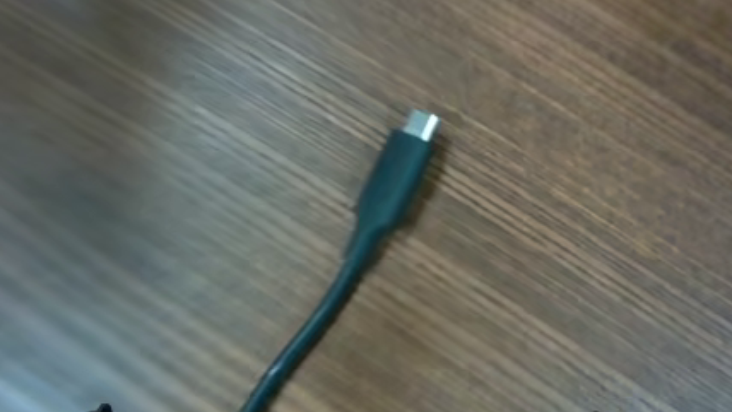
pixel (421, 117) depth estimate: 13.7 cm
pixel (404, 353) camera distance: 13.6 cm
range to pixel (558, 260): 13.8 cm
d(pixel (421, 117), pixel (404, 353)): 5.8 cm
pixel (558, 260)–pixel (395, 103) distance: 5.7 cm
pixel (395, 103) camera range: 14.3 cm
line length pixel (666, 79) to pixel (188, 390): 14.3 cm
